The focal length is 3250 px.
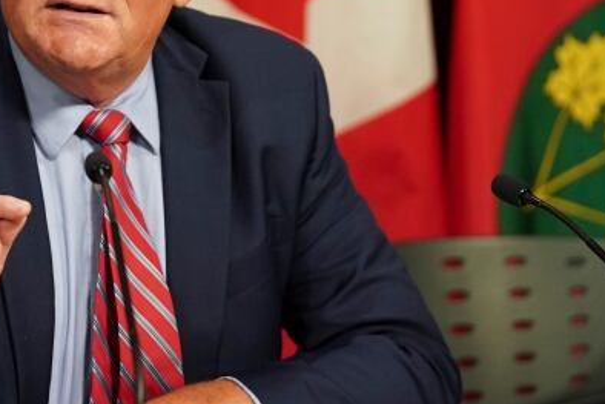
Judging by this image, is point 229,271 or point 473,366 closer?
point 229,271

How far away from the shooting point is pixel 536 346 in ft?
19.0

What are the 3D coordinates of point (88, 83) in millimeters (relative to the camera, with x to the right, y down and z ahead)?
(-307, -170, 4659)

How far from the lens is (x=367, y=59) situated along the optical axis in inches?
248

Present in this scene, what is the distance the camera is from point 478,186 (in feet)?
21.6

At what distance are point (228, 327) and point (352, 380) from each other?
446 mm

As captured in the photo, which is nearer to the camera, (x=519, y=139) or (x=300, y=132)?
(x=300, y=132)

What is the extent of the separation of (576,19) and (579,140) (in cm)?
25

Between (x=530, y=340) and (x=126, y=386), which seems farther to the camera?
(x=530, y=340)

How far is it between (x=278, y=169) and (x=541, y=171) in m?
1.91

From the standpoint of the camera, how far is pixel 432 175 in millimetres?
6444

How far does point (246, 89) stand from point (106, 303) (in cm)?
68

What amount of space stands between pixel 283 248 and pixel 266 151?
0.51 feet

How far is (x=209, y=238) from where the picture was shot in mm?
4660

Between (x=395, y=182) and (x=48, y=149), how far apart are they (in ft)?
6.20

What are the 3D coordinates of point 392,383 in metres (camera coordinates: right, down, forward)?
(0.12, 0.24, 4.33)

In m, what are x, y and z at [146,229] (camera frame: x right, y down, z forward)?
(-0.22, 0.04, 4.60)

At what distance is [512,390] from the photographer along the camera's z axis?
228 inches

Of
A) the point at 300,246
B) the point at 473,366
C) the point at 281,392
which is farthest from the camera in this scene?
the point at 473,366

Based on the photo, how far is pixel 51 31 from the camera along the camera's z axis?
4.54 meters

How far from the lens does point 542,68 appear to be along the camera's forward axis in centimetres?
674

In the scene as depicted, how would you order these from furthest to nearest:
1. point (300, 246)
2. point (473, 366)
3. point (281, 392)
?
point (473, 366)
point (300, 246)
point (281, 392)

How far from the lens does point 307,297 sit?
487 cm
